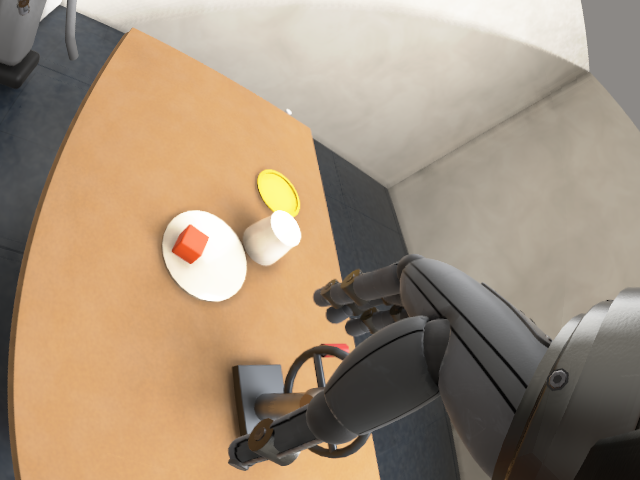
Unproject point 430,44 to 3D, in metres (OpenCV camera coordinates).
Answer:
(0.789, -1.395, 1.848)

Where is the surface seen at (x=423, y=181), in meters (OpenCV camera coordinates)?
(1.086, -0.614, 3.138)

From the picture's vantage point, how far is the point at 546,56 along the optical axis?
189.1 centimetres

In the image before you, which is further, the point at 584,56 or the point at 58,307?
the point at 584,56

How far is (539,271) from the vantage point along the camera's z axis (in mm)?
2148

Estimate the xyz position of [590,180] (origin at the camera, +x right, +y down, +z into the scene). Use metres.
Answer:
(2.301, -0.506, 1.943)

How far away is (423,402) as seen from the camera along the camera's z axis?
0.072 m

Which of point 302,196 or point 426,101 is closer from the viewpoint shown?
point 302,196

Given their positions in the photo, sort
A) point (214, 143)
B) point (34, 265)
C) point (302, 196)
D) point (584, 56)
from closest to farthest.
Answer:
point (34, 265), point (214, 143), point (302, 196), point (584, 56)

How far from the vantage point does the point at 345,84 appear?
2118 mm

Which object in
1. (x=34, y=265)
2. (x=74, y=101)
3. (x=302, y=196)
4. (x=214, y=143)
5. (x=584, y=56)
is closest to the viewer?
(x=34, y=265)

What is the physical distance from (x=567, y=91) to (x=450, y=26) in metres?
1.571

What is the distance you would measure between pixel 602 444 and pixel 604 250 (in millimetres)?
2842

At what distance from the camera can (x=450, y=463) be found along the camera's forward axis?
79.78 inches

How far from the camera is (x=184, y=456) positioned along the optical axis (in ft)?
0.968

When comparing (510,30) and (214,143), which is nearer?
(214,143)

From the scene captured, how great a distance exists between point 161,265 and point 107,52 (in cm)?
166.2

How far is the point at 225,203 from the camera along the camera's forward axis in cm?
54.0

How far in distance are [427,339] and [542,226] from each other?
9.287ft

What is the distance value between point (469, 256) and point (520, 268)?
49.6 centimetres

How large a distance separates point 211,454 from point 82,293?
25.6 centimetres

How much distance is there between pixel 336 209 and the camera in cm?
233.6

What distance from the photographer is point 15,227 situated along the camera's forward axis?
27.40 inches
